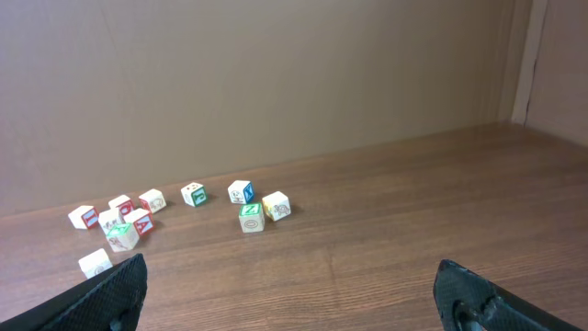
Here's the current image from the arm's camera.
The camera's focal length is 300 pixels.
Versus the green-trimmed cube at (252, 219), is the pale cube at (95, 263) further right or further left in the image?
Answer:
left
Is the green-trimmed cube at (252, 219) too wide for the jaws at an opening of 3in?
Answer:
no
